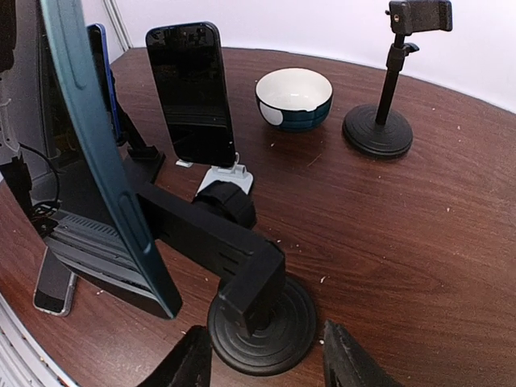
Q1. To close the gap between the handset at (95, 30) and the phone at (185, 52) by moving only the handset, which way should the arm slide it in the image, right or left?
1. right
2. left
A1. 1. right

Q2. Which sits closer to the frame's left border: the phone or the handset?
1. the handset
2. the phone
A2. 1. the handset

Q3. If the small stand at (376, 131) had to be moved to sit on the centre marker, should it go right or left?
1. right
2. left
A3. 2. left

